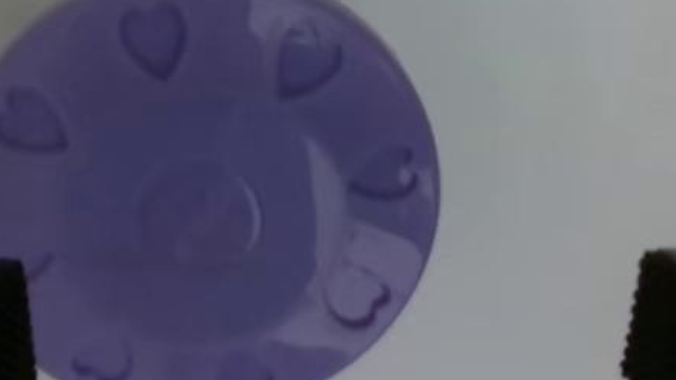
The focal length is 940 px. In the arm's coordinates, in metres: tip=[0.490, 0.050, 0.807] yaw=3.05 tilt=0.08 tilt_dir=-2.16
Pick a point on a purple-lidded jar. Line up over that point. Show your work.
Purple-lidded jar: pixel (196, 200)
Where the gripper would land: (318, 235)
Offset right in the picture ≈ -0.018 m
Offset up in the picture ≈ 0.006 m
Picture right, in the arm's axes = (cos(yaw), sin(yaw)) = (cos(3.05), sin(3.05)) = (-0.996, 0.091)
Picture up, in the arm's axes = (-sin(yaw), cos(yaw)) = (-0.091, -0.996)
Move = offset right × picture right + offset up × picture up = -0.018 × (-0.996, 0.091) + 0.006 × (-0.091, -0.996) = (0.017, -0.008) m
Target = tip + move = (0.490, 0.050) + (0.017, -0.008) = (0.507, 0.042) m
Length of the move = √(0.017² + (-0.008)²) = 0.019 m
Lined up to begin with (within 0.02 m)? 0.019 < 0.02, so yes
